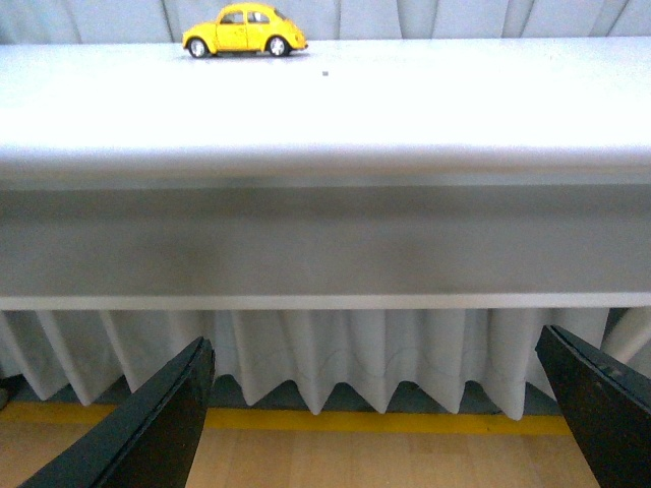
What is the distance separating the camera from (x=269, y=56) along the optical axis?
1.493 ft

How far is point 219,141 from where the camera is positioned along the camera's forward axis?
9.28 inches

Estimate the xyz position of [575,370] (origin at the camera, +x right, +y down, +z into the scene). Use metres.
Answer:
(0.053, 0.026, 0.086)

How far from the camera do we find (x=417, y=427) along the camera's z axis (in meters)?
0.855

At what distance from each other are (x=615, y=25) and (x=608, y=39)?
0.029 meters

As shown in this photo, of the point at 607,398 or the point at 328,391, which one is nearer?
the point at 607,398

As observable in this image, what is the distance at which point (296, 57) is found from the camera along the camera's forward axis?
45.4cm

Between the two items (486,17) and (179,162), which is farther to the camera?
(486,17)

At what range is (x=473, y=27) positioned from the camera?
576 millimetres

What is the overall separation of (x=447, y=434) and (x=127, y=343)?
26.53 inches

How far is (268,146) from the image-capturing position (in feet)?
0.776

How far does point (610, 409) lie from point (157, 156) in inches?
9.44

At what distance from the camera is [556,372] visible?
93mm

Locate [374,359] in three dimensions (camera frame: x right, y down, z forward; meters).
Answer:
(0.097, 0.219, 0.803)

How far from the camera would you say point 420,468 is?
79.0cm

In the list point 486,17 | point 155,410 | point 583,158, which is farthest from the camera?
point 486,17

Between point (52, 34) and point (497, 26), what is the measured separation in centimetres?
65.2

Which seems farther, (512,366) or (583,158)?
(512,366)

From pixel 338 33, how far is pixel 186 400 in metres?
0.614

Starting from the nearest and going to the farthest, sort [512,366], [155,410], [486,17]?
[155,410]
[486,17]
[512,366]

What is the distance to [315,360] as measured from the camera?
2.648 ft

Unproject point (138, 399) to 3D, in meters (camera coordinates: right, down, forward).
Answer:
(-0.035, 0.028, 0.076)

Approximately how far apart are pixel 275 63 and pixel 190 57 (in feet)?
0.369
